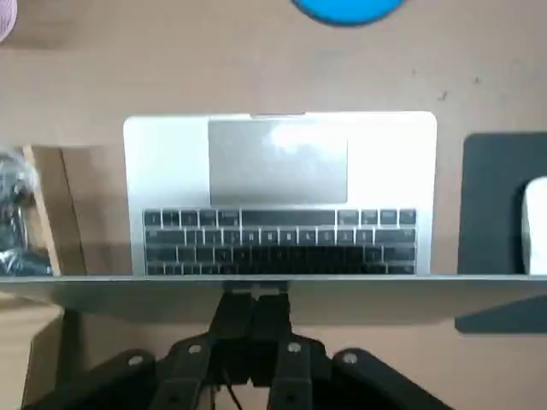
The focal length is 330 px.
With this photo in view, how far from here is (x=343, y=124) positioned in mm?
321

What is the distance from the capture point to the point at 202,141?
327mm

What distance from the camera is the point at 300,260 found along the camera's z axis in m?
0.338

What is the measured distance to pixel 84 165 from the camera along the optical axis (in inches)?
13.32

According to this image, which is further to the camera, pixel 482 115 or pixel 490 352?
pixel 490 352

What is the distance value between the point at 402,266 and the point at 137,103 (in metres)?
0.314

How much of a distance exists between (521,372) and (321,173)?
30.1cm

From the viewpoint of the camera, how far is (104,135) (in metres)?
0.334

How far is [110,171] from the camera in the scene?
338mm

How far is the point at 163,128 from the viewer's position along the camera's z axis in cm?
32.7

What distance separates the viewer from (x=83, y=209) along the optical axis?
344 millimetres

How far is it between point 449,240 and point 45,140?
0.427m

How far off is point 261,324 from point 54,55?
0.357 metres

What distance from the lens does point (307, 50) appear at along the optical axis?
1.046ft

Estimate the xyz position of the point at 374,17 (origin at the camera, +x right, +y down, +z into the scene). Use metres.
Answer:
(0.092, -0.178, 0.304)

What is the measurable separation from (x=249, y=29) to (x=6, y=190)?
26.4 centimetres

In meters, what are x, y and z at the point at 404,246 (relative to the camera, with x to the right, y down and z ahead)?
(0.130, 0.038, 0.333)

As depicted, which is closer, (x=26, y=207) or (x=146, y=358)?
(x=146, y=358)

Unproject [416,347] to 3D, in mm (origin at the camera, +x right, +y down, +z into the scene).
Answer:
(149, 148, 349)

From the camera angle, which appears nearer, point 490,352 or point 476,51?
point 476,51

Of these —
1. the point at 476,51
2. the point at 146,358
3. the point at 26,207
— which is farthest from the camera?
the point at 26,207

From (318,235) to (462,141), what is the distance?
0.170 meters

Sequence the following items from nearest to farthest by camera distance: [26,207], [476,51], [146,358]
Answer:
1. [146,358]
2. [476,51]
3. [26,207]
